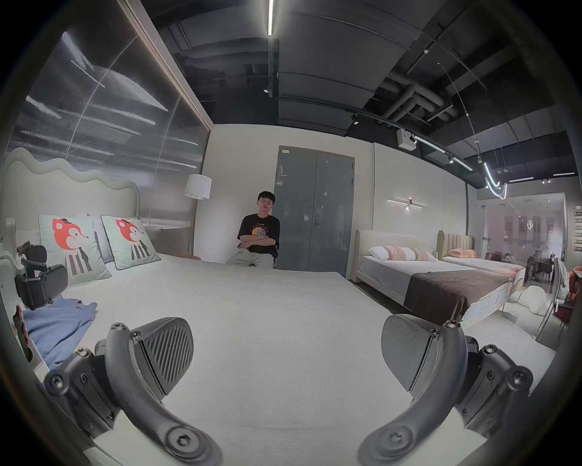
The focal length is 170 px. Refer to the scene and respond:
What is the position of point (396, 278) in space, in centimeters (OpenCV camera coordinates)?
(124.0, 52.4, 175.6)

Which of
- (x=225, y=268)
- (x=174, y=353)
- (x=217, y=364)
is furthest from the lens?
(x=225, y=268)

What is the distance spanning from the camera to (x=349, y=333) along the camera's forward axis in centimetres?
49.8

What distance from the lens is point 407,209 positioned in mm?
3082

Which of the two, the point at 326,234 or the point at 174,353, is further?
the point at 326,234

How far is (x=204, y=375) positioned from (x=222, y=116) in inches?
150.33

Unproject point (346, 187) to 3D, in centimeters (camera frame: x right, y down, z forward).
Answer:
(101.5, -85.7, 299.8)

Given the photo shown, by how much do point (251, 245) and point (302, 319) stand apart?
1.418m

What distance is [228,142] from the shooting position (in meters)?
2.770

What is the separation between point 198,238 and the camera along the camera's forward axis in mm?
2726

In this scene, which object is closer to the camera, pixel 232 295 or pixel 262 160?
pixel 232 295

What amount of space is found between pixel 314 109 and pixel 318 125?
48.9cm

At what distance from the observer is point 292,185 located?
2.906 meters

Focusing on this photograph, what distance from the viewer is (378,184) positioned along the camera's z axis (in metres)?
3.013

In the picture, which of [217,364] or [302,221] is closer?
[217,364]

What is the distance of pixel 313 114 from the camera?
7.989ft

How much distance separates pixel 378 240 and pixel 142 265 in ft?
10.558

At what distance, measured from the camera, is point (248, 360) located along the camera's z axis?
0.340 metres

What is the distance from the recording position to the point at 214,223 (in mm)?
2763

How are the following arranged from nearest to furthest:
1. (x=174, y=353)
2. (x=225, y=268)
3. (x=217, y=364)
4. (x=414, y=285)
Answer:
1. (x=174, y=353)
2. (x=217, y=364)
3. (x=225, y=268)
4. (x=414, y=285)

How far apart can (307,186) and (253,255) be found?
1.669m

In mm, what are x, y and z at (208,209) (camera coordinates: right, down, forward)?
(-1431, -423, 2747)

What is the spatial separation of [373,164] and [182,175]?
3.441 m
